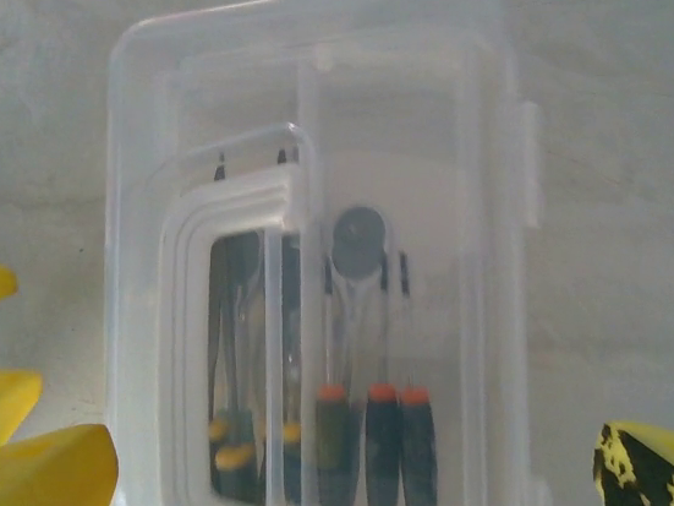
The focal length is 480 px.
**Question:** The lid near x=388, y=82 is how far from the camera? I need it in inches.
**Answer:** Around 10.9 in.

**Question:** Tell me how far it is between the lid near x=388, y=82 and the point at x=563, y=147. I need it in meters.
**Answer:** Around 0.102 m.

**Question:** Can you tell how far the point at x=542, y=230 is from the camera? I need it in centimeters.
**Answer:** Around 24.7 cm.

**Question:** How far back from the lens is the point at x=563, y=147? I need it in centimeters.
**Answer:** Around 24.9 cm.

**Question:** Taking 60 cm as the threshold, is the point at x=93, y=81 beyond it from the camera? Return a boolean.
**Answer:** False

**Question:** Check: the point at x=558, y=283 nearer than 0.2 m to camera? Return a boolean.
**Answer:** False

